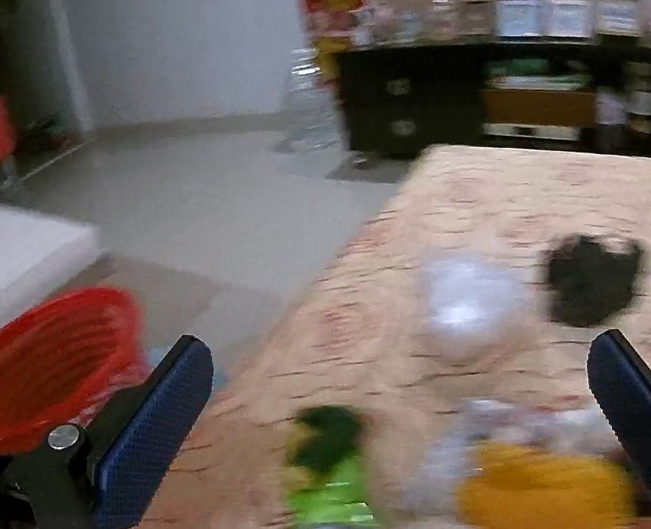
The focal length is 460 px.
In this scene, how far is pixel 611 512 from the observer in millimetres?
141

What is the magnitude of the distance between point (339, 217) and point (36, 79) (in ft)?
12.391

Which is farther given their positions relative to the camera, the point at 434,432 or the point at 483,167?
the point at 483,167

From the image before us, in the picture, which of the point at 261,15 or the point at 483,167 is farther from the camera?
the point at 261,15

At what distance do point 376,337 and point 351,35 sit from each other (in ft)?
5.771

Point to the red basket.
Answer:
(44, 370)

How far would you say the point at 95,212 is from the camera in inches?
77.52

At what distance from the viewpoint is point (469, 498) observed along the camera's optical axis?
0.625 ft

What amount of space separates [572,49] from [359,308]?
1.114 meters

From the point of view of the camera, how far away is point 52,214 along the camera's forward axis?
2136 millimetres

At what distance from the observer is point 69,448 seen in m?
0.071

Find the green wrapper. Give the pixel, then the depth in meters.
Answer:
[330,476], 0.244 meters

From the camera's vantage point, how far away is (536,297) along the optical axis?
35.8 centimetres

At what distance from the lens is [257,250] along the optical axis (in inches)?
53.32

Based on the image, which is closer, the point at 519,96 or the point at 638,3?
the point at 638,3

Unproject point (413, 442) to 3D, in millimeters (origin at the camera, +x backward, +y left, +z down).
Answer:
(-278, -52, 114)

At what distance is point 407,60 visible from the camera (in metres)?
1.332

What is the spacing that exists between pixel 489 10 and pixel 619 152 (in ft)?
1.966

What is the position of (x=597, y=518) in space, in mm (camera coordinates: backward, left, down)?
(-142, -102, 107)
